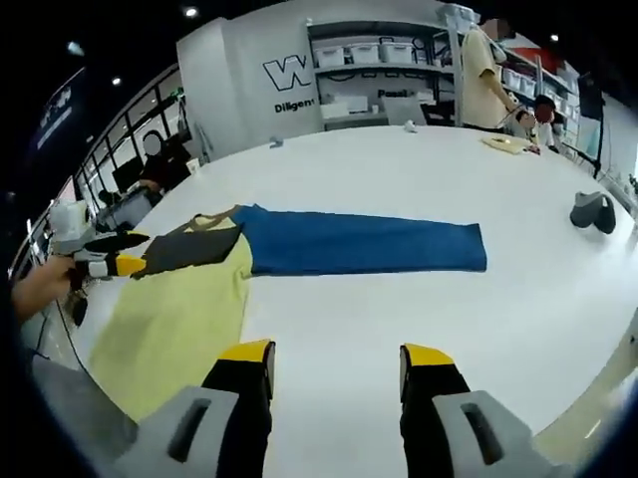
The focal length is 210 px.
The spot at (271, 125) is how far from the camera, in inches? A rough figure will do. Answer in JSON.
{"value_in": 91}

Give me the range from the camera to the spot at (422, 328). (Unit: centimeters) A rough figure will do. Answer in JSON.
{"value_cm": 18}

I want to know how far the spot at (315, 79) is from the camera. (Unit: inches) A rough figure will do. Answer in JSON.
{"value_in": 59}

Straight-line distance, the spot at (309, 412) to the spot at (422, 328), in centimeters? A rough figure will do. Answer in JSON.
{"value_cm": 13}

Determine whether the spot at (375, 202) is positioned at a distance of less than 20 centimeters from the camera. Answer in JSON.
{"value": false}

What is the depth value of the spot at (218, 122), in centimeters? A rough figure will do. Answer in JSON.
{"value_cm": 201}

